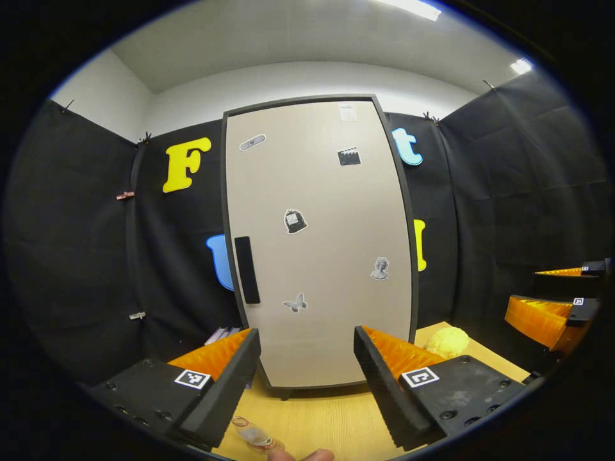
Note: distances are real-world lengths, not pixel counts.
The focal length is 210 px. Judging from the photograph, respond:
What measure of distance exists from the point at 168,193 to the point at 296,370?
3.425 ft

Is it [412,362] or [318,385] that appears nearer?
[412,362]

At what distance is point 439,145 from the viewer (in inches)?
41.77

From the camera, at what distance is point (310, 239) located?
0.399 meters

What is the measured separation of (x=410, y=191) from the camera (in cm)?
103.0

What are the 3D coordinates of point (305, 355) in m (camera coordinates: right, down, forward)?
(-0.003, 0.331, 0.398)

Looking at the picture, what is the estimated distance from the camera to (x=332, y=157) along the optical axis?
1.308 ft

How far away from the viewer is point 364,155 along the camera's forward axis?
39.2cm

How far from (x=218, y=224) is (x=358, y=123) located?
764mm

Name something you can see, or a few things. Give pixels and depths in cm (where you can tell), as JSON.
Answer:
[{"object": "table", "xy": [332, 419]}, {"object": "cabinet", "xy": [319, 243], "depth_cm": 39.8}, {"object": "dark vertical handle", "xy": [246, 269], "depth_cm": 39.8}]

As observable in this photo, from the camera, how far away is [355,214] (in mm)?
393

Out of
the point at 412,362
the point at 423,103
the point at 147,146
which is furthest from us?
the point at 423,103

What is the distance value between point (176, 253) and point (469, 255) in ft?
5.586

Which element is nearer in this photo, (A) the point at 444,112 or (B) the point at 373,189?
(B) the point at 373,189

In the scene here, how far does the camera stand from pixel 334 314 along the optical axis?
0.393m

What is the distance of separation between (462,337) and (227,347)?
2.797 feet

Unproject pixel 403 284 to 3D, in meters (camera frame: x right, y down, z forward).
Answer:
(0.201, 0.128, 0.382)

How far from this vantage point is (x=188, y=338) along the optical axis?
2.776 feet
